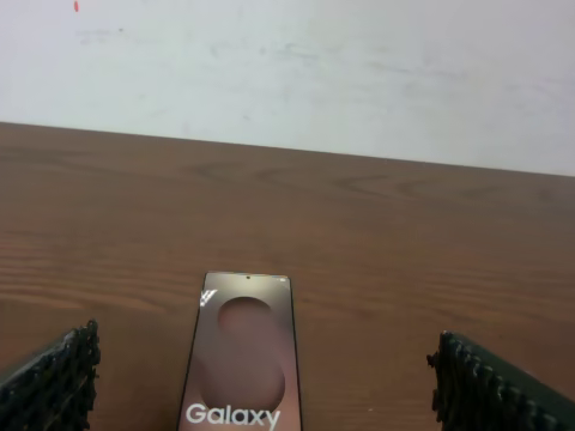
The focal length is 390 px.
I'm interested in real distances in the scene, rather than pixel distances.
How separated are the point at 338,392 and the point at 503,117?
57.2cm

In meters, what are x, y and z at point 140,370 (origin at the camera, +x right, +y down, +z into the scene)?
(-0.101, 0.106, 0.262)

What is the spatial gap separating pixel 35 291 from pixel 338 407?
250 millimetres

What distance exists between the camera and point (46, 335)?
27.2 centimetres

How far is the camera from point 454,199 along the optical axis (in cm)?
56.6

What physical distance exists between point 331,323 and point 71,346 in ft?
0.87

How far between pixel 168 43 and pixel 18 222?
0.31 meters

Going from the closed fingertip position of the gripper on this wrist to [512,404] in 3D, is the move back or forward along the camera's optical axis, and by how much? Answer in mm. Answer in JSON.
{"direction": "back", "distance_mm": 28}

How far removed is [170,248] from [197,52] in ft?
1.01

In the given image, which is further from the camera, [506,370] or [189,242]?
[189,242]

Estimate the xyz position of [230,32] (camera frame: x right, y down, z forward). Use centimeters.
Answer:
(-7.8, -25.0, 52.9)

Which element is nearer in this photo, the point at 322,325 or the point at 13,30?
the point at 322,325

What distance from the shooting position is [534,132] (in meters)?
0.68

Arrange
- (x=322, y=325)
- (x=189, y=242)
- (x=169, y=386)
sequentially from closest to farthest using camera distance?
(x=169, y=386)
(x=322, y=325)
(x=189, y=242)

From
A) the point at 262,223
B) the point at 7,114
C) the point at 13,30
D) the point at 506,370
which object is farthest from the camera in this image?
the point at 7,114

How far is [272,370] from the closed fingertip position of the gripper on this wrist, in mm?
188

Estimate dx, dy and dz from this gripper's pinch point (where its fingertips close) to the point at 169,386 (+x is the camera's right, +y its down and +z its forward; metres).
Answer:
(-0.075, 0.080, 0.161)

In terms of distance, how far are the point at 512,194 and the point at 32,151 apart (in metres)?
0.69

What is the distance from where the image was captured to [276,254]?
0.39 meters

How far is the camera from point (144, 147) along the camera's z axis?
0.55 meters

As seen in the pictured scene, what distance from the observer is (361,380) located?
28.5cm

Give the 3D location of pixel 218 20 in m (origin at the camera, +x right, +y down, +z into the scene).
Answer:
(-0.093, -0.262, 0.520)

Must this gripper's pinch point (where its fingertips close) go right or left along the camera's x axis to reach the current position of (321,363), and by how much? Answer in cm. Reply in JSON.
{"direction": "right", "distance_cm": 2.9}

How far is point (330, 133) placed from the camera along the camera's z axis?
2.057 ft

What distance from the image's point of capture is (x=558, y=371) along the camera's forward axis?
321mm

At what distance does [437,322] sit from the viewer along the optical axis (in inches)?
13.66

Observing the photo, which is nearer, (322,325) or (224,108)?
(322,325)
